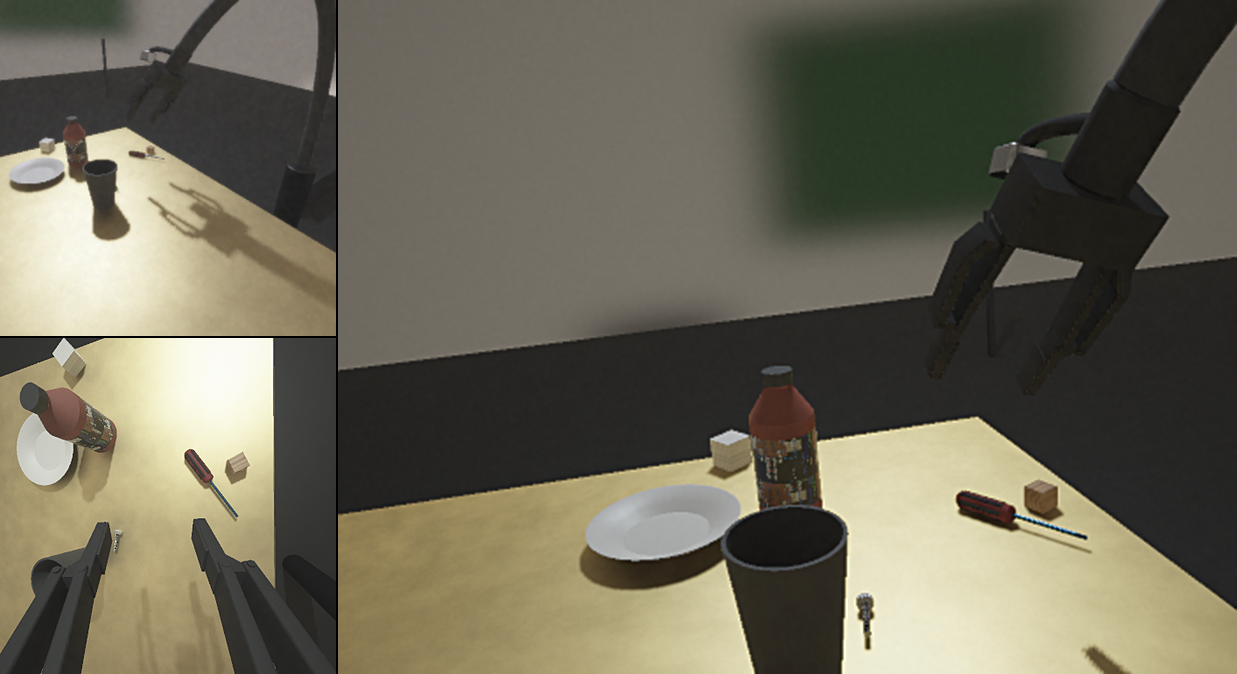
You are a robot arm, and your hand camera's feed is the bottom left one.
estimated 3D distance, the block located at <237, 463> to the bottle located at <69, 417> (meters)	0.24
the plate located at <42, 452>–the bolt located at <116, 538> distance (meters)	0.25
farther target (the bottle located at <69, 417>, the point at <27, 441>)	point at <27, 441>
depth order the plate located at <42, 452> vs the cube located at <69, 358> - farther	plate
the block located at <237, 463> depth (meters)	0.27
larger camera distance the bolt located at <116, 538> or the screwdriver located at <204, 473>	bolt
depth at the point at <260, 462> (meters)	0.29
